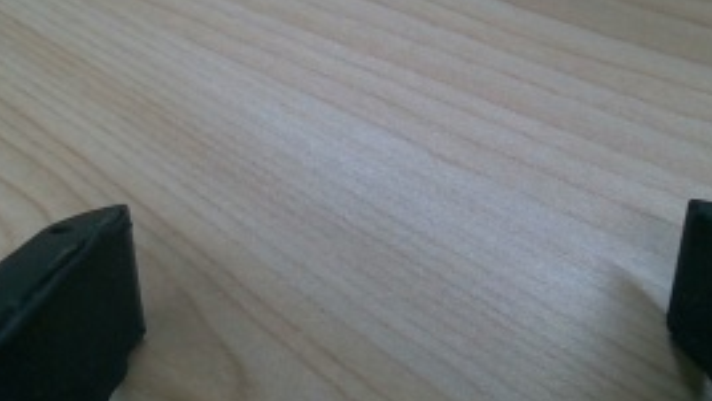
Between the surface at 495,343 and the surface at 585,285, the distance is 2.0 centimetres.
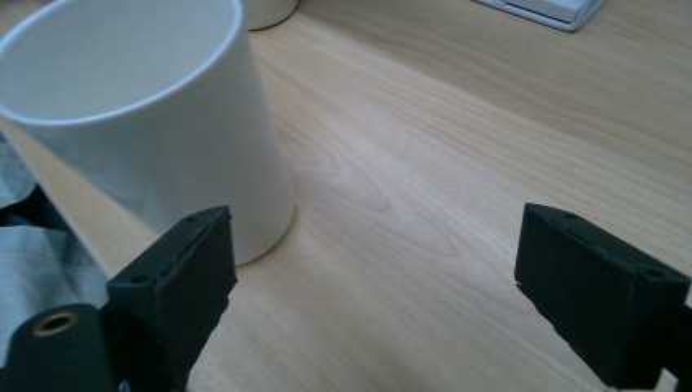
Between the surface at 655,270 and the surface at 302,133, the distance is 18.3 centimetres.
